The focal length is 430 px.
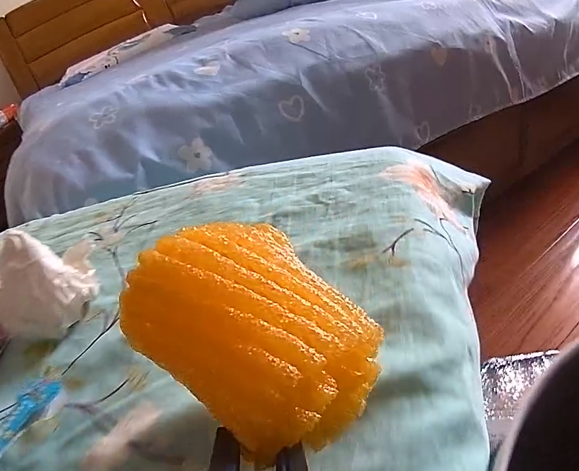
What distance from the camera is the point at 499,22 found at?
2.503ft

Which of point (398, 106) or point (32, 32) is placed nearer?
point (398, 106)

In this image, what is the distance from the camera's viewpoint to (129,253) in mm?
295

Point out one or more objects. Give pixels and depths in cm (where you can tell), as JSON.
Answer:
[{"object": "blue bed", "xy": [314, 78], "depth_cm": 58.4}, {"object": "orange foam net", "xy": [251, 339]}]

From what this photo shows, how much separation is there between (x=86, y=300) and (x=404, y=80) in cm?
58.8

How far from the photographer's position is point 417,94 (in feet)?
2.213

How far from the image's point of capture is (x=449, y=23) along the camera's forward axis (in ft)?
2.302

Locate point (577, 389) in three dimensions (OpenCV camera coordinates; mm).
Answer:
(139, 63, 164)

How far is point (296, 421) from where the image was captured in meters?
0.098

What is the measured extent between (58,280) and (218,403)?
0.173m

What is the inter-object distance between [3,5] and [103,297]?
252.0 centimetres

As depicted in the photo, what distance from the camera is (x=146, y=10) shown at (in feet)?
7.175

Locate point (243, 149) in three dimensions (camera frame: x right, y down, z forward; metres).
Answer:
(-0.057, -0.112, 0.548)

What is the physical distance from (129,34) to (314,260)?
2.451 metres

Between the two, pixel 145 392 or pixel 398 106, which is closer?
pixel 145 392

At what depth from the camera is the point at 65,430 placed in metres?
0.177

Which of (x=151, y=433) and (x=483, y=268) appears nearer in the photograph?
(x=151, y=433)

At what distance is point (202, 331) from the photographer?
111 millimetres
